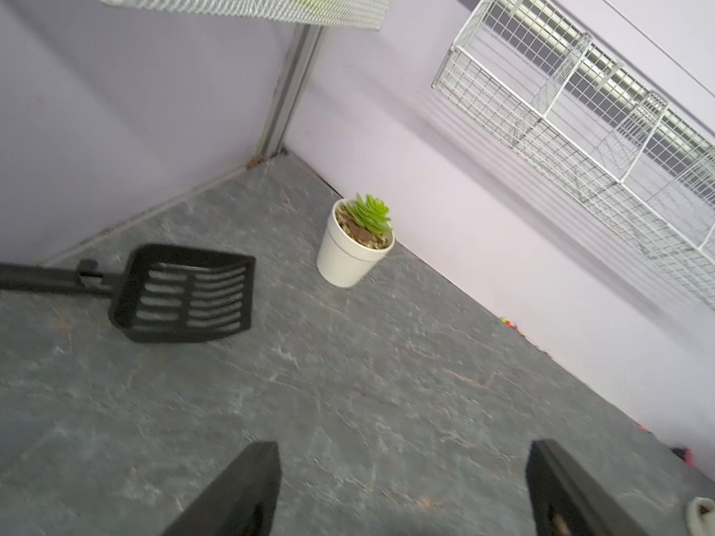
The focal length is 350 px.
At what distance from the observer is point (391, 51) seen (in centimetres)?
52.5

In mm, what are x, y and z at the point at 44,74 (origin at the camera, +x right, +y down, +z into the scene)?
(-233, -137, 292)

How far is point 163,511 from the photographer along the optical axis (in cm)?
27.9

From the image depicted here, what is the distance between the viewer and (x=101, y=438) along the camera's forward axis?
0.955 ft

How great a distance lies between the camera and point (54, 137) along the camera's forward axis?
1.072 ft

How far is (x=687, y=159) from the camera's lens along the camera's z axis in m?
0.438

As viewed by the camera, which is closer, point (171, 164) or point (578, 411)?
point (171, 164)

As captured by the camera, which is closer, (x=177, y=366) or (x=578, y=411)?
(x=177, y=366)

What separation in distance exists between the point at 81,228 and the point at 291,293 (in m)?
0.223

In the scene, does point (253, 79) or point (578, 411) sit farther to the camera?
point (578, 411)

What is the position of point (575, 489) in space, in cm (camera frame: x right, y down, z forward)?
(4.6, 4.3, 6.9)

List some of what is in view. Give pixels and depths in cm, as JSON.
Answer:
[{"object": "black slotted scoop", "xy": [185, 296], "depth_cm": 38.7}]

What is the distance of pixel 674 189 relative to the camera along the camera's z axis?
18.55 inches

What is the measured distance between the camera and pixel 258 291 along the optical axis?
0.439m

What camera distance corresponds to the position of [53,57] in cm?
28.9

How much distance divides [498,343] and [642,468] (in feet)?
1.038

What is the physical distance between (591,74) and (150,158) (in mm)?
557

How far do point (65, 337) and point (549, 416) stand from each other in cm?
60.9
